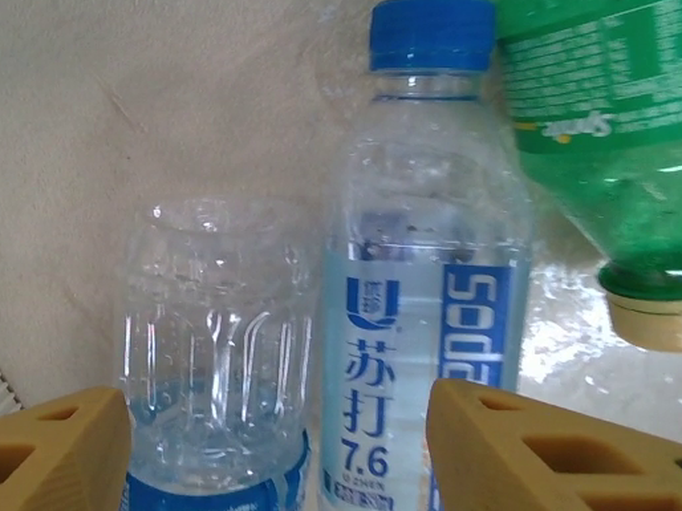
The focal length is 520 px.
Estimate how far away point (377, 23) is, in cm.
13.6
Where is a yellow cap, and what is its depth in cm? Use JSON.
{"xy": [662, 325], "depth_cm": 13.7}
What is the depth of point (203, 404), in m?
0.16
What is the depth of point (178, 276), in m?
0.19
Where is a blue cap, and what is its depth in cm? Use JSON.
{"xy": [431, 29], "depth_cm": 12.7}
